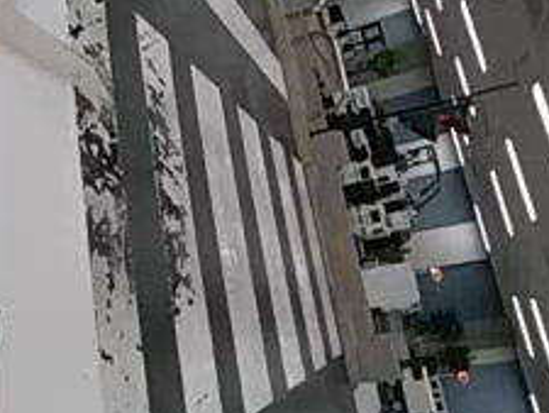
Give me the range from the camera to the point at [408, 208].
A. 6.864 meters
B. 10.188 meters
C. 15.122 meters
B.
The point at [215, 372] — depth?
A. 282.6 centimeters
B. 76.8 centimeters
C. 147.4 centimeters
A.
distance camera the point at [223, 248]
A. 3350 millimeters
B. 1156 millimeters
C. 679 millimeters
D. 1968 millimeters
A.
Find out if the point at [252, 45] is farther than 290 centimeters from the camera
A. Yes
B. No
A.
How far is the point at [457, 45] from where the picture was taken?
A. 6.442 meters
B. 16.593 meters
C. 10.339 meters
C.
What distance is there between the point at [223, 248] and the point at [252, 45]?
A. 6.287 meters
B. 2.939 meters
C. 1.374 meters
B.
